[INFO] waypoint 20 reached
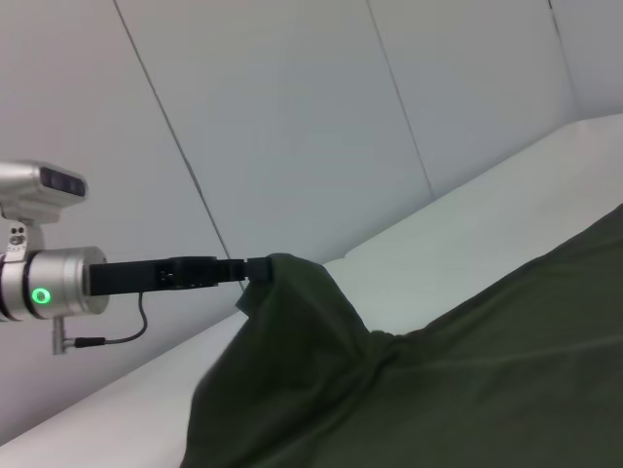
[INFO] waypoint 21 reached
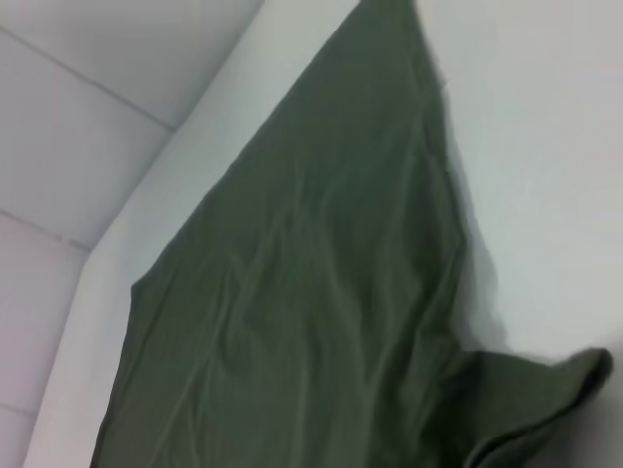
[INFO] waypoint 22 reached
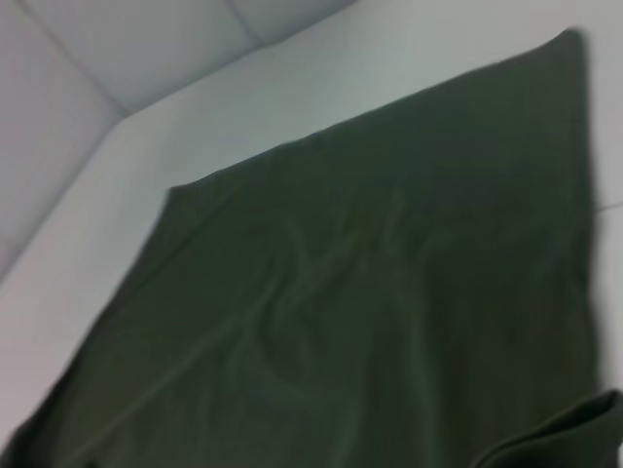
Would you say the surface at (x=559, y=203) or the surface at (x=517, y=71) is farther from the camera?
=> That's the surface at (x=517, y=71).
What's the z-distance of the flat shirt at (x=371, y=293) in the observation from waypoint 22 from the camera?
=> Somewhere near 427 millimeters.
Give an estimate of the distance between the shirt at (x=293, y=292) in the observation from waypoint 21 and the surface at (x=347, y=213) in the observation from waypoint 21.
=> Close to 70 millimeters.
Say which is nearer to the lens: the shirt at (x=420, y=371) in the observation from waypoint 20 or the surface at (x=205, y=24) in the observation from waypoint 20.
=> The shirt at (x=420, y=371) in the observation from waypoint 20 is nearer the lens.
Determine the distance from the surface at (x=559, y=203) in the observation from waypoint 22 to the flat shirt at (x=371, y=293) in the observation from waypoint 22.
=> Roughly 140 millimeters.
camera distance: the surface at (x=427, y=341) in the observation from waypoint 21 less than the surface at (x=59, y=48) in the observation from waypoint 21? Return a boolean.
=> True
